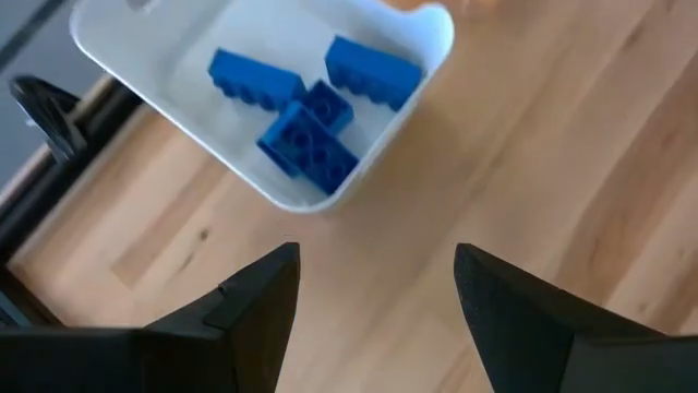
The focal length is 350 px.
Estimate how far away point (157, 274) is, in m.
0.258
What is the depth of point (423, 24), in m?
0.206
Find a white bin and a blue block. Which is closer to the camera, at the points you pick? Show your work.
White bin: at (154, 43), depth ≈ 25.8 cm
Blue block: at (378, 75), depth ≈ 23.2 cm
Comparison: 23.2 < 25.8
Closer to the camera: blue block
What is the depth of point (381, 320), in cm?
24.0
